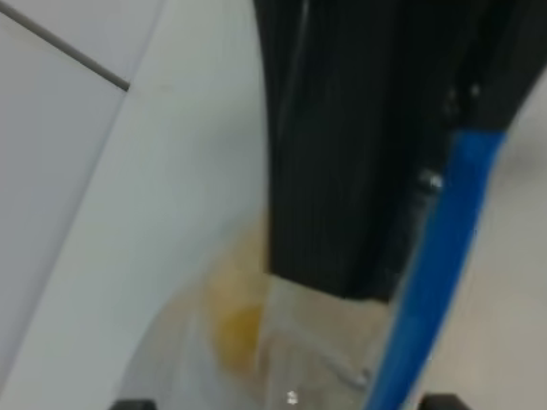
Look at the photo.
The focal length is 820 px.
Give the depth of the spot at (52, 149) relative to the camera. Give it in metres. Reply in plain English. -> The range from the camera to the spot at (52, 149) is 0.574 meters.
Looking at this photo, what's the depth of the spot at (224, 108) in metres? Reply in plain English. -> The distance between the lens and the spot at (224, 108) is 0.505 meters.
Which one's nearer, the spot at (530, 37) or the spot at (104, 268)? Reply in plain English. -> Checking the spot at (530, 37) against the spot at (104, 268), the one with less depth is the spot at (530, 37).
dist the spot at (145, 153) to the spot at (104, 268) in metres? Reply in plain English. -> As the crow flies, the spot at (145, 153) to the spot at (104, 268) is 0.087 meters.
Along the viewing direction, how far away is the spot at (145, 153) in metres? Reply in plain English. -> The camera's distance to the spot at (145, 153) comes out to 0.559 meters.
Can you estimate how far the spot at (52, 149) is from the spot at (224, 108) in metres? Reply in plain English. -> The spot at (52, 149) lies at a distance from the spot at (224, 108) of about 0.143 meters.
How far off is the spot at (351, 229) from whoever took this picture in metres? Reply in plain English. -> The spot at (351, 229) appears at a camera distance of 0.102 meters.
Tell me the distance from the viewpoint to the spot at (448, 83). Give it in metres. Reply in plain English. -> The distance between the lens and the spot at (448, 83) is 0.103 meters.
